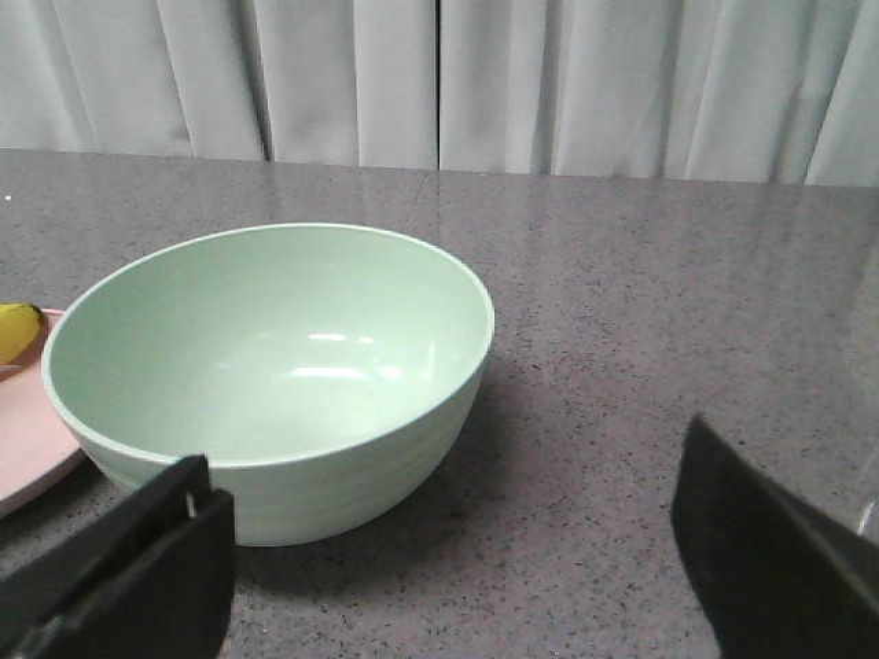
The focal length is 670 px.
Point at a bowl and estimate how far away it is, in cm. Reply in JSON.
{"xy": [306, 356], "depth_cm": 40.9}
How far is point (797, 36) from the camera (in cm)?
63.4
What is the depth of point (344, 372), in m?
0.406
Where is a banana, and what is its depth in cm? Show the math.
Position in the image: (25, 316)
Edge pixels: (21, 302), (21, 352)
Span in pixels = 352 - 302 = 50 px
True span ~ 3.2 cm
Depth = focal length * true span / span in pixels = 670 * 3.2 / 50 = 42.9 cm
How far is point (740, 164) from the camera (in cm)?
70.4
